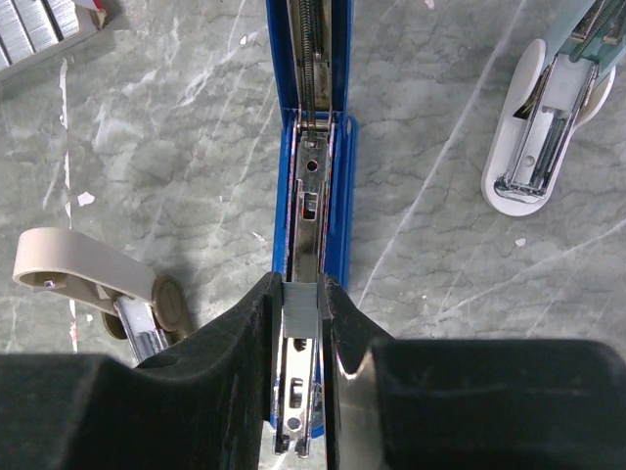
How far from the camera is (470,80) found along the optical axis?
175 mm

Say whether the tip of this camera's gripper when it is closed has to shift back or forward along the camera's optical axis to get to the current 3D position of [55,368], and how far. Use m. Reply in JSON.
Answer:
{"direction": "back", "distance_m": 0.116}

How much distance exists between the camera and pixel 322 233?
164mm

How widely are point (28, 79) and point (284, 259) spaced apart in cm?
14.7

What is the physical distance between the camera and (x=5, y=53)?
18.8cm

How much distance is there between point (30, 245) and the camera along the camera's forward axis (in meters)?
0.14

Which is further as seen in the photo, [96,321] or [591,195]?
[96,321]

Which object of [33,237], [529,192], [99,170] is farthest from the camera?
[99,170]

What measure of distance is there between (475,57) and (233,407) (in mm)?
167

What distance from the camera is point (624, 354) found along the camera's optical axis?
0.617 ft

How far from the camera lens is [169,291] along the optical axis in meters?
0.20

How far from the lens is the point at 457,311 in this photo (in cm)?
19.3

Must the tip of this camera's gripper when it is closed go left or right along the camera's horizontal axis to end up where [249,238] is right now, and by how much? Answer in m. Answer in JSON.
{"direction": "left", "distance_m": 0.025}

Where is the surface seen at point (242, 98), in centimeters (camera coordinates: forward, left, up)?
(18.7, 3.1, 6.0)

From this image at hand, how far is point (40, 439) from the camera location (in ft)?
0.10

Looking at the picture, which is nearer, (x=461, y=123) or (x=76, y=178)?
(x=461, y=123)

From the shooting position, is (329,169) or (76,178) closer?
(329,169)

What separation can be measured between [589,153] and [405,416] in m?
0.19

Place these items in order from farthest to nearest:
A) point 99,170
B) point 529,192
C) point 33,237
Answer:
point 99,170
point 529,192
point 33,237

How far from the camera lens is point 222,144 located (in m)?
0.19

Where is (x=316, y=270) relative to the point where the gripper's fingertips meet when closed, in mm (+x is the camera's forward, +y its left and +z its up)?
(10, -6, 5)

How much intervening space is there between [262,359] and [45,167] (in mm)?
166

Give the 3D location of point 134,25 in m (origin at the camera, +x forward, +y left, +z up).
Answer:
(0.187, 0.079, 0.092)

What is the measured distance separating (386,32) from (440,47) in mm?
23

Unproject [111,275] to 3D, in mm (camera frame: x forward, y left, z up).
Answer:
(159, 75, -15)

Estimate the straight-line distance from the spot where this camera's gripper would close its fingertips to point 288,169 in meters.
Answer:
0.05

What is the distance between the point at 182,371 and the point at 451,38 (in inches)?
6.54
